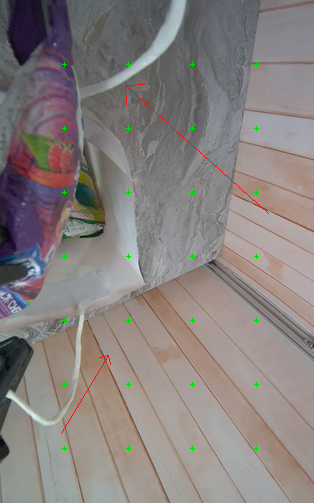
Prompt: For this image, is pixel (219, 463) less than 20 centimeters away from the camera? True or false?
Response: False

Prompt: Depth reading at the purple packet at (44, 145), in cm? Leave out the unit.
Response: 8.2

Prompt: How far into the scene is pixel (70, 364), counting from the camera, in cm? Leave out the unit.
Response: 63.9

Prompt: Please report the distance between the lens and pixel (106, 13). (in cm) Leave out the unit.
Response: 31.4

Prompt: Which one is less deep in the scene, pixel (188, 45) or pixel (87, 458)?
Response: pixel (188, 45)

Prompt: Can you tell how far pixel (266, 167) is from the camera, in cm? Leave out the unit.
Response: 53.3

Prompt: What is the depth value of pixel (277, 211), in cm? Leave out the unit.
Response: 55.9

